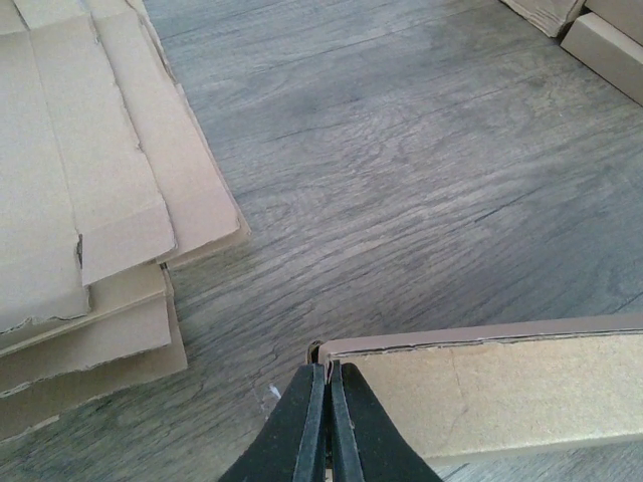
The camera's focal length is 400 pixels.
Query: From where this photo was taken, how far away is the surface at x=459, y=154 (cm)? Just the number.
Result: 33.4
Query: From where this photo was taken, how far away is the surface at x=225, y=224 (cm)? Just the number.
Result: 25.1
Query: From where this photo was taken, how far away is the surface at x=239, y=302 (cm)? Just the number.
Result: 25.1
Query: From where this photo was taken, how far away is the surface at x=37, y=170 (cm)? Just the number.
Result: 28.5
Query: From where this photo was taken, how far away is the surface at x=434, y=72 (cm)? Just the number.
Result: 38.9
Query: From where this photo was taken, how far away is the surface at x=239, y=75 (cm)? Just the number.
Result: 36.7
